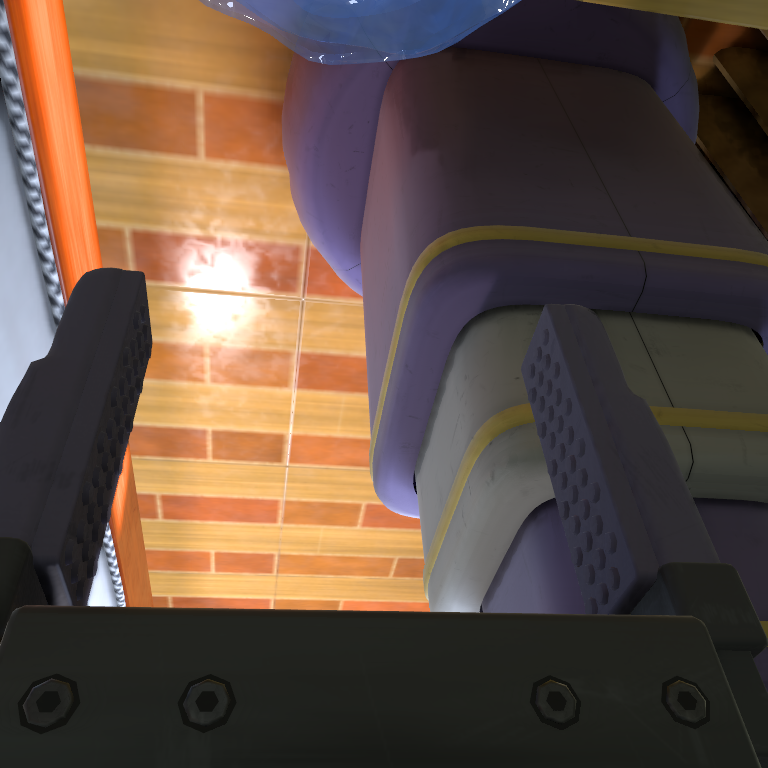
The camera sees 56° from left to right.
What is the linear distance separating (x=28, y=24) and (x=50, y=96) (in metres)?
0.065

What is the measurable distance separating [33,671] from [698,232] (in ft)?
1.535

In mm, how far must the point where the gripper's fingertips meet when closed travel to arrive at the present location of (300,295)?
937

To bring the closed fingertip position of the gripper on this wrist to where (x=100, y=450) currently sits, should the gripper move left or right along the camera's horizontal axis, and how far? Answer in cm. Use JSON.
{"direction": "left", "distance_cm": 3.1}

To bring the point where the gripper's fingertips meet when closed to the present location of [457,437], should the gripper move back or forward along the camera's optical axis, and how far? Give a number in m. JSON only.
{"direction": "forward", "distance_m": 0.285}

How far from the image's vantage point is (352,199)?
2.356 feet

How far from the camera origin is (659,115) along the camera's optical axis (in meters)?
0.584

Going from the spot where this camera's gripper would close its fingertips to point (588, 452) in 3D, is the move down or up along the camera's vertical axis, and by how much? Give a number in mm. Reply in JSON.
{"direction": "down", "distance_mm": 21}

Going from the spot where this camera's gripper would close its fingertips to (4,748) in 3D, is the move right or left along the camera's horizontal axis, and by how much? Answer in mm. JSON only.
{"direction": "left", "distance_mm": 24}

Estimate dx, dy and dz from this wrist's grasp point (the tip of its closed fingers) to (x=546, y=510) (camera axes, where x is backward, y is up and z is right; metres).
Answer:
(-0.235, -0.076, 0.089)

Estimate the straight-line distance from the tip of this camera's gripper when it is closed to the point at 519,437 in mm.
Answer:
239

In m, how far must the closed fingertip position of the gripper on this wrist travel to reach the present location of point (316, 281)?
0.921

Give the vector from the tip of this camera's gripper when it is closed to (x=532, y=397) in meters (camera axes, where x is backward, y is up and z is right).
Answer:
(-0.001, -0.014, 0.034)

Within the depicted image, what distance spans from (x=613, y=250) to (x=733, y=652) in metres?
0.366

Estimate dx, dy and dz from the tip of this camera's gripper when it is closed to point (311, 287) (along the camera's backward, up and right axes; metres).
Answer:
(-0.913, 0.129, -0.099)

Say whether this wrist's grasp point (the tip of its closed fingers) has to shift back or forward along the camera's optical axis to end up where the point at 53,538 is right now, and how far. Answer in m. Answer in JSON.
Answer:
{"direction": "back", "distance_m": 0.047}

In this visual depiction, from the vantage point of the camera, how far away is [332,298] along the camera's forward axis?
1.060 meters

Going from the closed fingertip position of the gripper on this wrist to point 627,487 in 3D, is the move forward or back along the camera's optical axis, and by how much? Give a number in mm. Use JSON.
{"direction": "back", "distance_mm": 29}

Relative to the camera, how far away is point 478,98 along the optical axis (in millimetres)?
548

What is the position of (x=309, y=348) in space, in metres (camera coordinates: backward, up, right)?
(-1.128, 0.056, -0.117)
